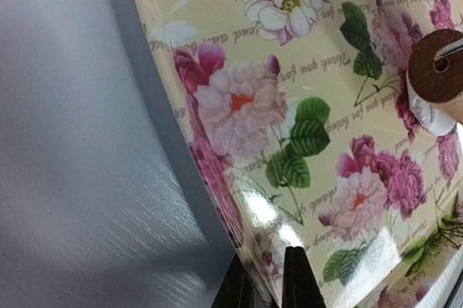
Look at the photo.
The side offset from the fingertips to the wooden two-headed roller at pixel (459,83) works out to 7 centimeters right.
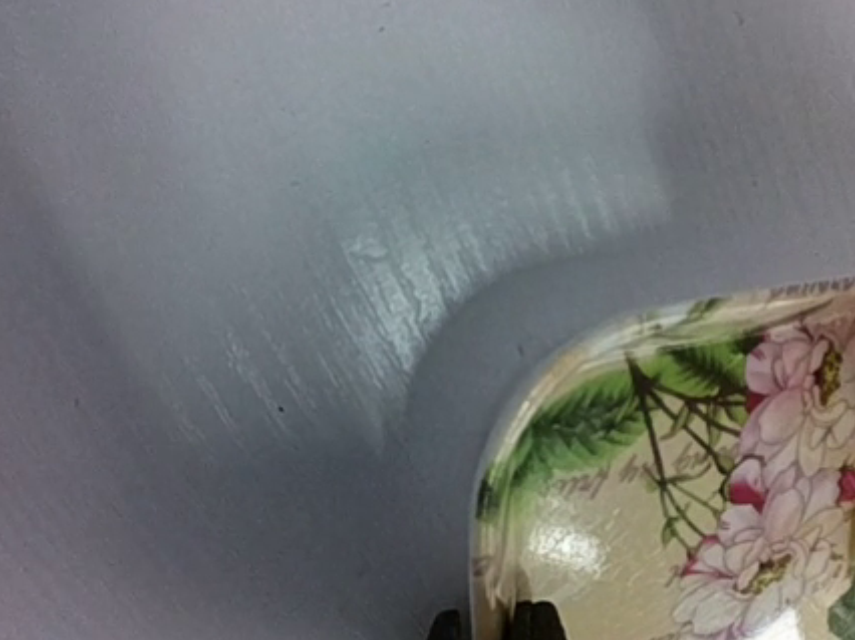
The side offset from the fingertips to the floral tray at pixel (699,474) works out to 3 centimeters right.
